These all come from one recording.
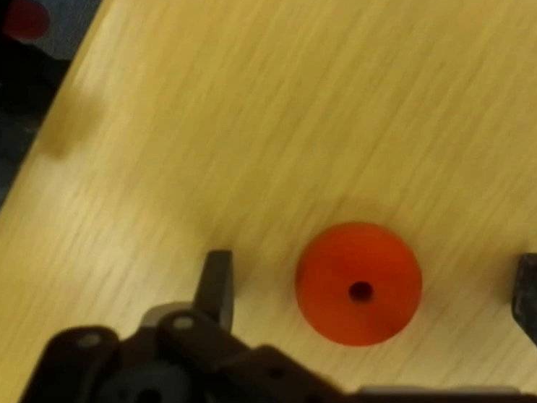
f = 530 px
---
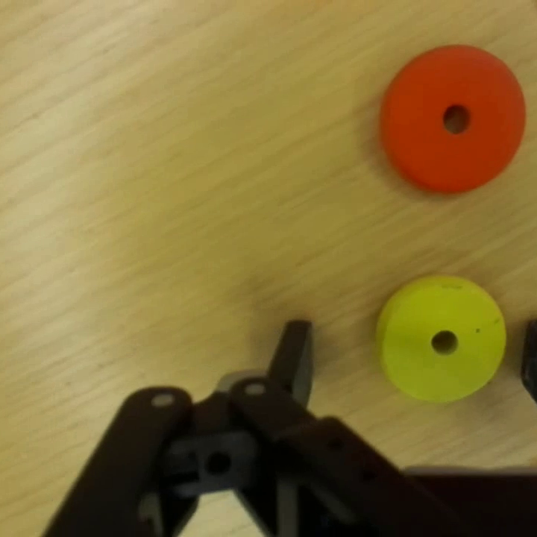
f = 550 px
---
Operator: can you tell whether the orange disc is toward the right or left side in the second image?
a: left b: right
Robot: b
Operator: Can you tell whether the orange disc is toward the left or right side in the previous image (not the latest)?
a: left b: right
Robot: b
